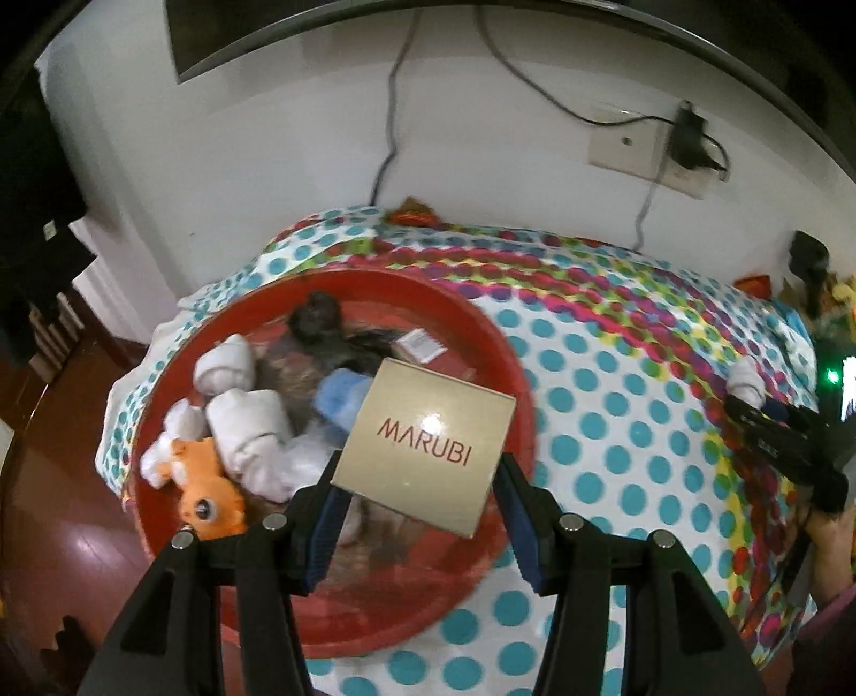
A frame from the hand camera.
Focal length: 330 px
Operator: nearer the camera? the square MARUBI box or the red basin
Return JSON.
Robot: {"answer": "square MARUBI box"}
Operator: Is the breadth of the square MARUBI box smaller than 0.08 m? Return JSON.
Robot: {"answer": true}
Operator: What's the z-distance of the orange plush toy from the camera in metres? Return JSON.
Robot: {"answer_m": 0.174}
Operator: What is the Euclidean distance between the red basin at x=481, y=320 and the orange plush toy at x=206, y=482 in metres? Return JSON.
Robot: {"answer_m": 0.234}
